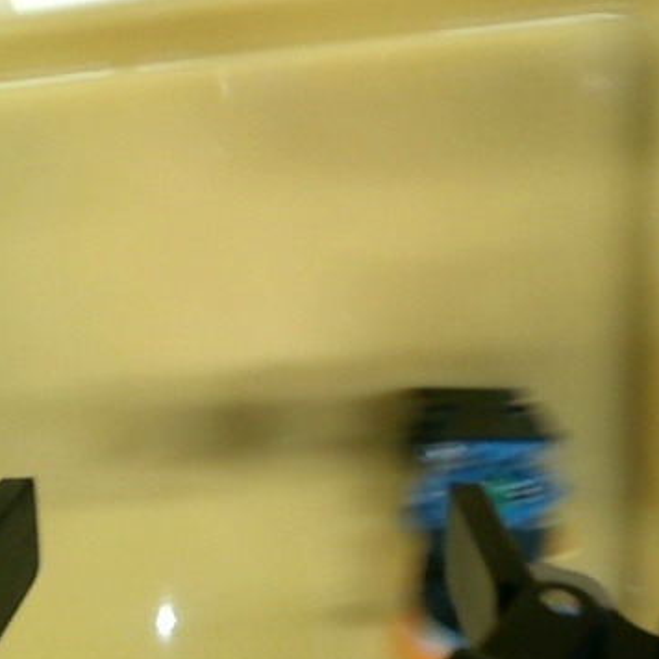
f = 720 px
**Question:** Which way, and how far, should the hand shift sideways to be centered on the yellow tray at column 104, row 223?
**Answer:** left: 4.0 centimetres

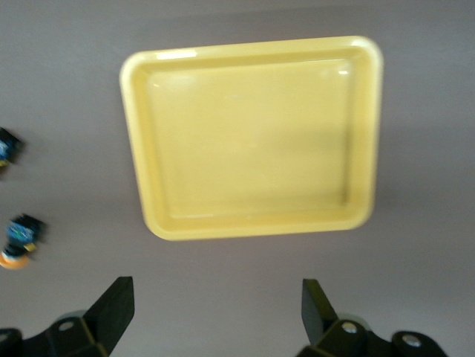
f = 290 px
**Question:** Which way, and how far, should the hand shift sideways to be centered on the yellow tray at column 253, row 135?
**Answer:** right: 3.4 centimetres

